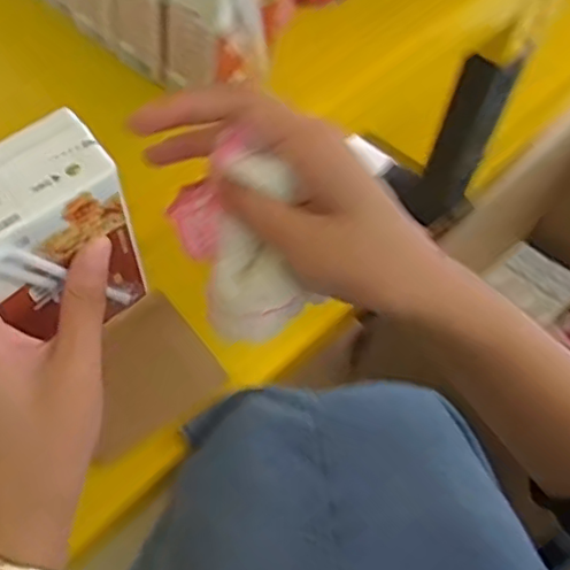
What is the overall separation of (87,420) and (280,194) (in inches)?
4.64

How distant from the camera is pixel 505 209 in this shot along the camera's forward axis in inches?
46.99

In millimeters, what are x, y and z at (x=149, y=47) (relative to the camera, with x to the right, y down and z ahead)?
(-85, -149, 422)

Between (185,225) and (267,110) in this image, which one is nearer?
(267,110)

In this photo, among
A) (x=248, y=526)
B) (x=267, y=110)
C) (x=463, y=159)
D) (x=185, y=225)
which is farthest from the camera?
(x=463, y=159)

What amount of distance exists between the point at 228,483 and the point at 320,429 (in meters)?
0.09

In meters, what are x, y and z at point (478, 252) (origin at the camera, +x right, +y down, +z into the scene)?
(0.323, -0.063, 1.264)

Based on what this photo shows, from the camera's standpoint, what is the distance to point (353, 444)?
0.63 m

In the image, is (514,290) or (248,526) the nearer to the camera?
(248,526)

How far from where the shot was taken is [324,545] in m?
0.56

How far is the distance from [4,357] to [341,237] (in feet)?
0.46

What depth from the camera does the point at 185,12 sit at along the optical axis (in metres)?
0.38

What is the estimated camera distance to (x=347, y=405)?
0.67 metres

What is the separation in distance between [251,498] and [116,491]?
7.47 inches

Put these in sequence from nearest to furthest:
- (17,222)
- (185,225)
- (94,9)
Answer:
(17,222) < (185,225) < (94,9)

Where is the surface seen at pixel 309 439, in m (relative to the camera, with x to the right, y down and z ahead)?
(0.017, 0.131, 0.637)

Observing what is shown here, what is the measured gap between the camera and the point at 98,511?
705 millimetres

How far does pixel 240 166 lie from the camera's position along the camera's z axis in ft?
0.96

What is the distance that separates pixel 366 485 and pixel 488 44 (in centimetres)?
40.4

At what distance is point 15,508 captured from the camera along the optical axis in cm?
26.7

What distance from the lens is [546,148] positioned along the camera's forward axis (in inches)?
42.42

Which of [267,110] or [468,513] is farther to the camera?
[468,513]

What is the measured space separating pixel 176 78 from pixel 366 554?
375 mm
